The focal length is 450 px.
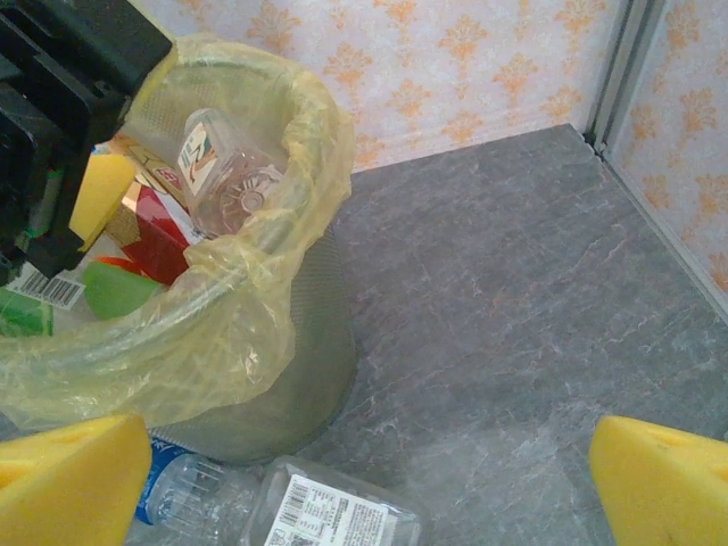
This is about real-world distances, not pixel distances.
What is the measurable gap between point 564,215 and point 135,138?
18.78 inches

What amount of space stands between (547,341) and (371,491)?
0.234 meters

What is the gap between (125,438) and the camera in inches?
3.37

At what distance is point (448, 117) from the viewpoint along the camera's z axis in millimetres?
611

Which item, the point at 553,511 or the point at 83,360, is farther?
the point at 553,511

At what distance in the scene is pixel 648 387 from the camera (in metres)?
0.415

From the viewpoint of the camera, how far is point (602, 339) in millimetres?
449

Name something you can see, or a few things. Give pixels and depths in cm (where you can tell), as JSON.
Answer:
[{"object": "bin", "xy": [290, 365]}, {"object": "white-label bottle", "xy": [341, 518], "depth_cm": 34.3}]

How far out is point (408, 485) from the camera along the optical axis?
396 millimetres

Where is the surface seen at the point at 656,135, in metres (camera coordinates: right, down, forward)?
(0.369, -0.171, 0.563)

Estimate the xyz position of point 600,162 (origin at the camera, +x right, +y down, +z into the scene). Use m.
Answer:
(0.312, -0.145, 0.596)

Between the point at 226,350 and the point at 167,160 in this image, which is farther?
the point at 167,160

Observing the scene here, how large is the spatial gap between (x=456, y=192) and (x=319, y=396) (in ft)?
1.128

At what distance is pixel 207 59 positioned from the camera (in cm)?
33.1

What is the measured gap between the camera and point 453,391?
1.446 feet

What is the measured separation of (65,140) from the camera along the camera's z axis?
0.149 meters

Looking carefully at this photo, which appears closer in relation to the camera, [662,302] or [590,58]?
[662,302]

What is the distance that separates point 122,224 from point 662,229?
0.611 meters
